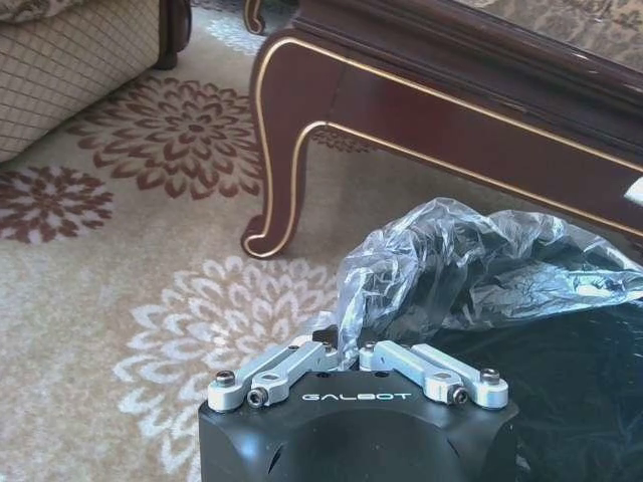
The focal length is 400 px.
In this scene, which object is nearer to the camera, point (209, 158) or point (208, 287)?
point (208, 287)

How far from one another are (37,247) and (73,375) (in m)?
0.25

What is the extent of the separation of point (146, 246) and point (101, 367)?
236 mm

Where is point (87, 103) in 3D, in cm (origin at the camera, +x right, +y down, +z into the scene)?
(-51.9, -31.6, 86.9)

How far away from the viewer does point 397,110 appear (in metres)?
0.54

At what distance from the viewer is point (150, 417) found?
20.16 inches

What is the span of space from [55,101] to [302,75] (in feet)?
1.79

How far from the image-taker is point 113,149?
868 millimetres

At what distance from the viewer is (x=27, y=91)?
2.244 ft

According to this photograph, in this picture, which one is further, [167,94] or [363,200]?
[167,94]

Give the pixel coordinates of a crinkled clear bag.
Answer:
[473,265]

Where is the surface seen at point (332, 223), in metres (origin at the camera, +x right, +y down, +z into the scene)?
(0.022, -0.053, 0.907)

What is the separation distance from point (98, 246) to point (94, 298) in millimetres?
112

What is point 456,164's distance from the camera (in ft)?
1.88

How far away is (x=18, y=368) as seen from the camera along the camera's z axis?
1.667ft

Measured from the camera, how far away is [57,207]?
71.0 cm

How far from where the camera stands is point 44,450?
45.5 cm

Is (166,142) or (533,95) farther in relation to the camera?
(166,142)
